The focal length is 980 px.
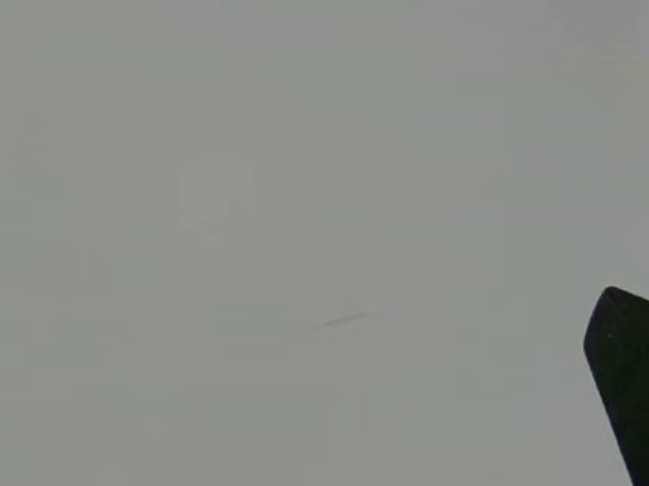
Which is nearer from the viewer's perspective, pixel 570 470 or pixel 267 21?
pixel 570 470

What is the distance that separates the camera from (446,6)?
0.485 m

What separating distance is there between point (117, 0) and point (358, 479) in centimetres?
27.3

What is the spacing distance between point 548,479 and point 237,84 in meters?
0.203

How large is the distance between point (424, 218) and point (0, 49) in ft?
0.610

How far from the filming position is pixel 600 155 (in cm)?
40.7

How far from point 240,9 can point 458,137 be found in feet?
0.402

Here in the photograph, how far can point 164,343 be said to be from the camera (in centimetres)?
28.1

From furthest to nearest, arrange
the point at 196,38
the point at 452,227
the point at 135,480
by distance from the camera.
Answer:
1. the point at 196,38
2. the point at 452,227
3. the point at 135,480

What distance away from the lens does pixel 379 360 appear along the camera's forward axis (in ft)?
0.966

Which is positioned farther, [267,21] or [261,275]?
[267,21]

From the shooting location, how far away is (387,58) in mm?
438

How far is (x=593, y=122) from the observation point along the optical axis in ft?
1.390

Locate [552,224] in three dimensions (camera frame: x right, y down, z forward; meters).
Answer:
(0.076, -0.005, 0.364)

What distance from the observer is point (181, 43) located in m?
0.422

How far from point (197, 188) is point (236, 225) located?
0.075 feet

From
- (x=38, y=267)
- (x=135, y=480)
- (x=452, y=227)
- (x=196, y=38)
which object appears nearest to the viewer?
(x=135, y=480)

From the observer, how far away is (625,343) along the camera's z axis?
0.144m

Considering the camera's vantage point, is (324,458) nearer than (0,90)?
Yes

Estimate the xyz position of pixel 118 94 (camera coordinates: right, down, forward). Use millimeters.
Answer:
(-80, -59, 382)

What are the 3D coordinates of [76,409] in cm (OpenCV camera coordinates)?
(-6.6, 4.4, 25.5)

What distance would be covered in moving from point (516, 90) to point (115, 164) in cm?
17.6

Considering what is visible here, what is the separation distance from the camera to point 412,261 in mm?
333
